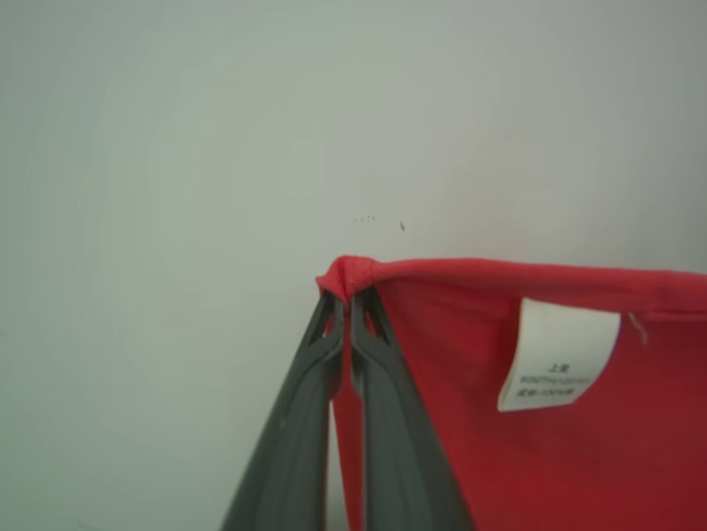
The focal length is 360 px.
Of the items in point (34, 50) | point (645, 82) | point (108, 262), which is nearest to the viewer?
point (108, 262)

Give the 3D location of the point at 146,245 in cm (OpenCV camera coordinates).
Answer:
(-16.0, -1.6, 26.8)

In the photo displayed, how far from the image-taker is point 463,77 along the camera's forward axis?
1.021 ft

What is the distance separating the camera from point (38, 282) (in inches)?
10.07

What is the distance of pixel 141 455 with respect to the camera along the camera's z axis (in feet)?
1.022

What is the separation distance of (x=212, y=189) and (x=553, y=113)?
31.4 centimetres

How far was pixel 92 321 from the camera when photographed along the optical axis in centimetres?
27.1

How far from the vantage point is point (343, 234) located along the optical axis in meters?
0.308

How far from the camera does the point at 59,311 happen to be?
0.262 m

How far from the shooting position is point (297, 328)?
0.320 metres

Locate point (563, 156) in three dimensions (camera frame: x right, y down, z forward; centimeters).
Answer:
(20.2, -10.5, 34.8)

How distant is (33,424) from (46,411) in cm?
1.7

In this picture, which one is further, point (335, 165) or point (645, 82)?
point (645, 82)

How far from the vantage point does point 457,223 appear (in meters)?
0.336

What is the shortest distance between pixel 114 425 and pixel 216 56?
0.352m

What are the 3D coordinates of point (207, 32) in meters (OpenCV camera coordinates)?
(-0.143, -0.229, 0.334)

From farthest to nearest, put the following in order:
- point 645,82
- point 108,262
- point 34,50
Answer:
point 645,82
point 34,50
point 108,262

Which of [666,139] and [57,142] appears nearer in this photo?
[57,142]

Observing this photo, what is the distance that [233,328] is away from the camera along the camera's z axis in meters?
0.303

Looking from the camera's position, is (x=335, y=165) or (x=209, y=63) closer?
(x=335, y=165)

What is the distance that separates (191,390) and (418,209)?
0.255m

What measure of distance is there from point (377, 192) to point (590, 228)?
0.795 ft

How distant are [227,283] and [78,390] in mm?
150
